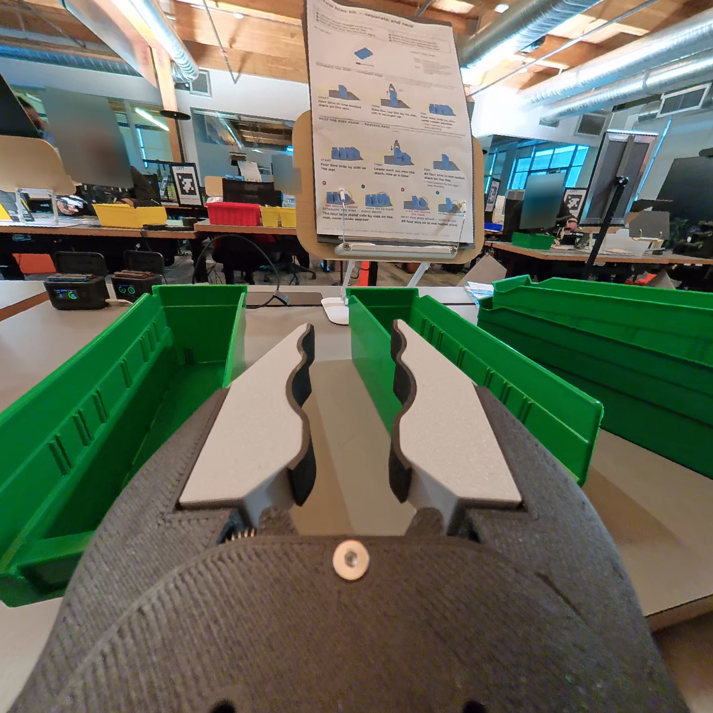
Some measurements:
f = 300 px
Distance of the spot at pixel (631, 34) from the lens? Approximately 442.8 cm.
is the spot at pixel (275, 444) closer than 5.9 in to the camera Yep.
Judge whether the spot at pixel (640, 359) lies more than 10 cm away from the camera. Yep.
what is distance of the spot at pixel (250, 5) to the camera Approximately 389.1 cm.
